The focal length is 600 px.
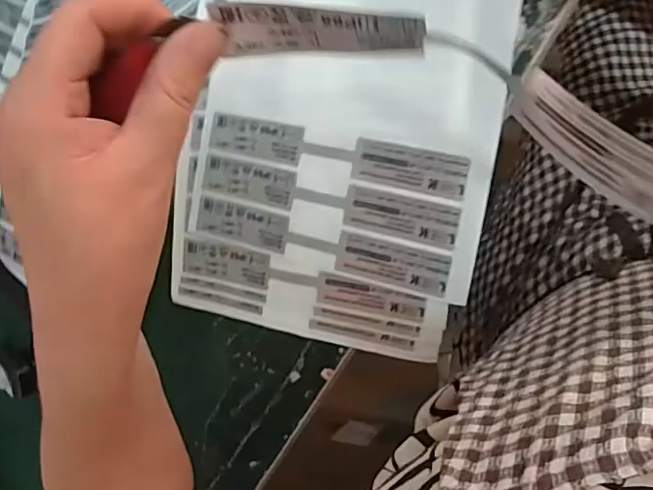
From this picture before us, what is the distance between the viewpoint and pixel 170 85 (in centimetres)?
17.6

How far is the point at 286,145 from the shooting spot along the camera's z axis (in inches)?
14.36

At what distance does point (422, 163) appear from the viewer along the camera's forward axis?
327 millimetres

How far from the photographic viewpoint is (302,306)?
0.37 metres

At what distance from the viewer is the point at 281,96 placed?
0.36 metres

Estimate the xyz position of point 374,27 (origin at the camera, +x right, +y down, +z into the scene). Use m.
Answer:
(0.013, -0.065, 0.170)

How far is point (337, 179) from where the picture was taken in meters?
0.35

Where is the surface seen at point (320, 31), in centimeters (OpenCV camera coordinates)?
(-0.3, -6.6, 17.7)

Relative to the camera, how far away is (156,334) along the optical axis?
43.2cm

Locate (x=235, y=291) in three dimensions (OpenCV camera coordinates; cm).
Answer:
(-6.1, 3.1, 39.5)

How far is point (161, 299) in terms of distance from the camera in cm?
42.6

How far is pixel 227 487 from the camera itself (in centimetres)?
42.5
